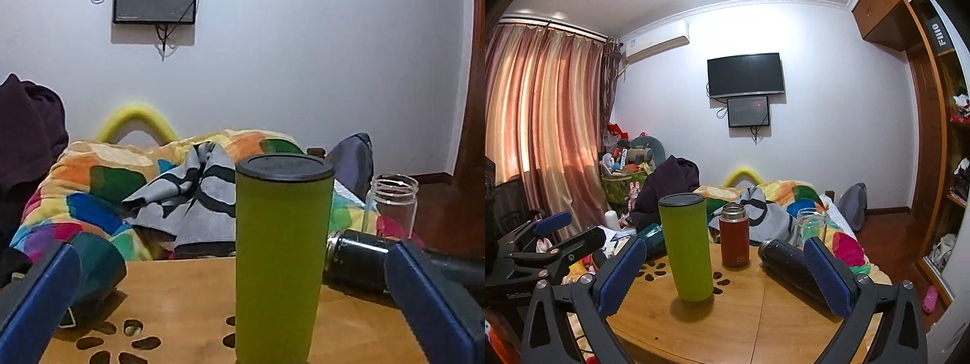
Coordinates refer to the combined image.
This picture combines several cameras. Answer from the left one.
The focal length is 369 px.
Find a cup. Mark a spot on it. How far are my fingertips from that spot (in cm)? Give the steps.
Where the fingertips would meet: pixel (233, 234), depth ≈ 13.1 cm
Cup: pixel (285, 266), depth ≈ 22.1 cm
Forward = object depth - fingertip depth = 22.1 - 13.1 = 9.0 cm
Right of the fingertips ≈ 3.2 cm
Down from the fingertips ≈ 4.6 cm
Distance = √(forward² + right² + down²) = √(9.0² + 3.2² + 4.6²) = 10.6 cm
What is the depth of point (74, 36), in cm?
166.8
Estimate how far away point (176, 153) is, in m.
1.131
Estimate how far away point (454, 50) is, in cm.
221.8
